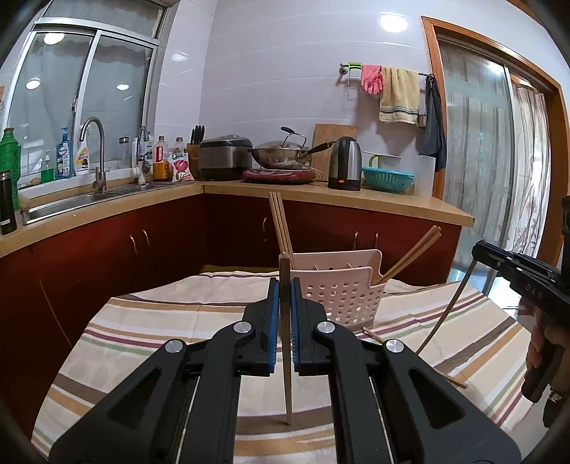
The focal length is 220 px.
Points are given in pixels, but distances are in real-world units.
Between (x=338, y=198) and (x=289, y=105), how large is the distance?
2.922 feet

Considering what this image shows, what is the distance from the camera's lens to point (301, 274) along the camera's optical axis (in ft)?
1.02

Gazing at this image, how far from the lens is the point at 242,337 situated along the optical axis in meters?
0.07

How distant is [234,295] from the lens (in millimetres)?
499

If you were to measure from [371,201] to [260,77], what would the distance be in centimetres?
123.1

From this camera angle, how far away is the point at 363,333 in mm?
371

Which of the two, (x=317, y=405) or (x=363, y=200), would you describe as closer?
(x=317, y=405)

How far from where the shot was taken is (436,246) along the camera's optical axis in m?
0.68

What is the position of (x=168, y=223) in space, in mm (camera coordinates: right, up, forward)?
(-464, 28, 789)

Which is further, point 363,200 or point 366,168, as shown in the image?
point 366,168

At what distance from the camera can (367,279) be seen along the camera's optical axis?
0.33 meters

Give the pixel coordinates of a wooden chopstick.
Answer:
[287,393]

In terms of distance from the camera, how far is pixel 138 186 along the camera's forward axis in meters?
0.95

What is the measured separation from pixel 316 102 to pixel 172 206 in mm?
1049

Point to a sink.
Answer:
(78, 200)

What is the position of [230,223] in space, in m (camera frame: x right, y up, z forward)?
(-0.245, 0.030, 0.967)

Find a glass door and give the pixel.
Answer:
[481, 143]

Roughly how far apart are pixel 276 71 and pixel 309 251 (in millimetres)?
1249

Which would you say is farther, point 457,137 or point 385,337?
point 457,137

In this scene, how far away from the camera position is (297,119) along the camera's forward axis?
1.28 m

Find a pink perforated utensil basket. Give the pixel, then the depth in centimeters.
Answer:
(342, 286), 32.6 centimeters

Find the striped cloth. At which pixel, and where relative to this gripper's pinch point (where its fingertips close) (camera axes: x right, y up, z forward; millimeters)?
(143,339), offset (-260, -165, 174)
